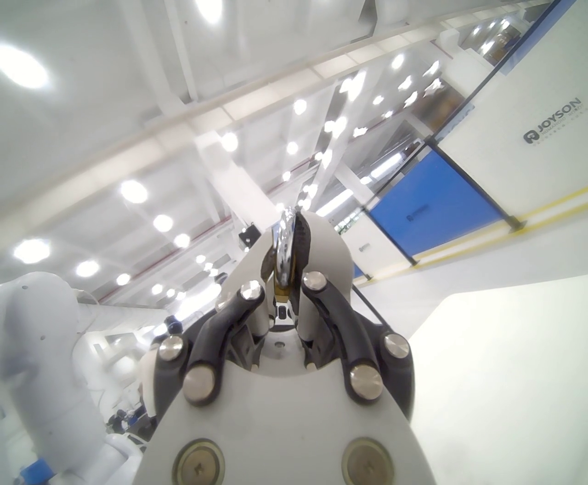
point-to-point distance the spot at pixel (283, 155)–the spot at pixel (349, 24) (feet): 9.4
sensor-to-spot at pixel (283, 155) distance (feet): 18.1
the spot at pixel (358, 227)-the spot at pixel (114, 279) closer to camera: spot at pixel (358, 227)
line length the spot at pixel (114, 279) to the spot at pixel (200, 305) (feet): 8.6
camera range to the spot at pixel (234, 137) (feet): 13.6
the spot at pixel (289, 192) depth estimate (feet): 22.3
